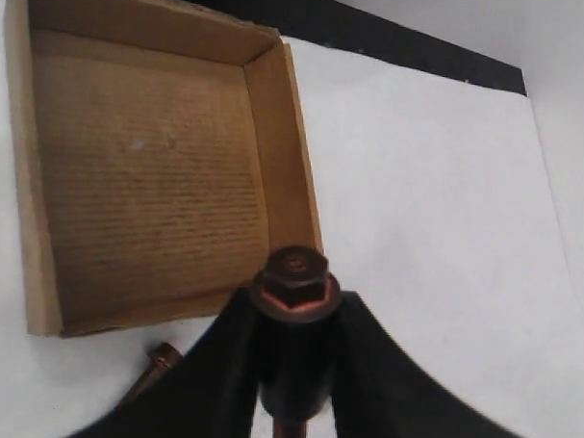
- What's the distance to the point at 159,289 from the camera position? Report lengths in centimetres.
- Roughly 26.0 centimetres
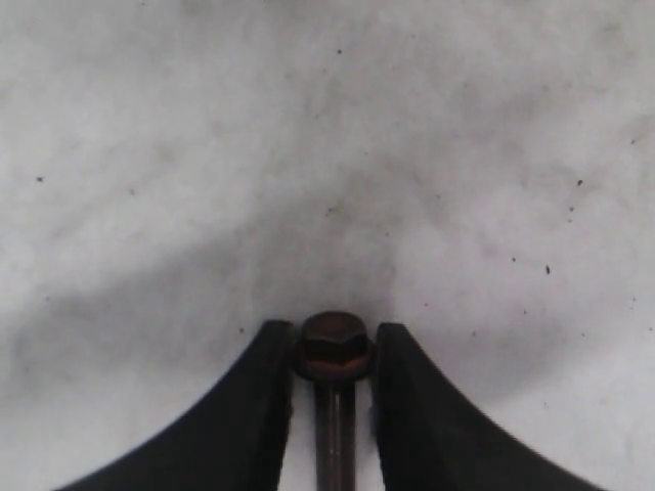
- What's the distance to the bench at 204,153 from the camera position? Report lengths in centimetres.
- Roughly 10.8 centimetres
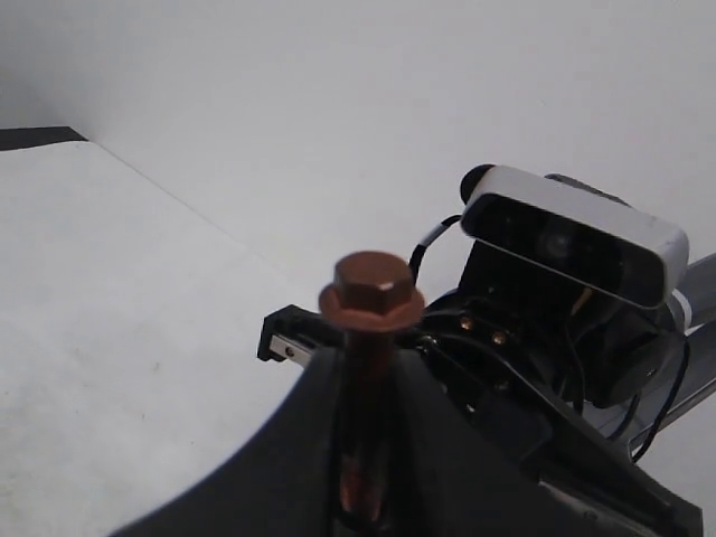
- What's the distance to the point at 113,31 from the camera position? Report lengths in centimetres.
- Roughly 74.9 centimetres
